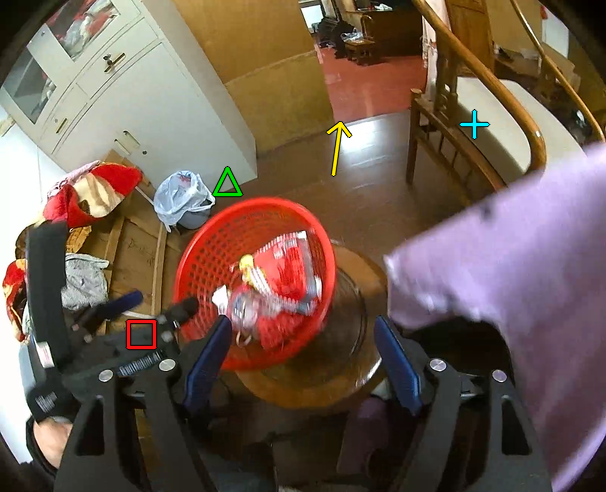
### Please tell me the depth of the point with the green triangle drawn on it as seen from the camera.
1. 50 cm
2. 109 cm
2.

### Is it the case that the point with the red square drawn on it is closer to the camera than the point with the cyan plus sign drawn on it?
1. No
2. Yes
2.

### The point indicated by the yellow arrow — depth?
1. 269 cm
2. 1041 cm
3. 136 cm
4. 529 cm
3.

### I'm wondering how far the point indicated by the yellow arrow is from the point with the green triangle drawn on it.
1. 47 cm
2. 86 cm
2.

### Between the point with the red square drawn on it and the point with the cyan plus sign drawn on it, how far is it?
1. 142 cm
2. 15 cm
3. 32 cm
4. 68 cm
4.

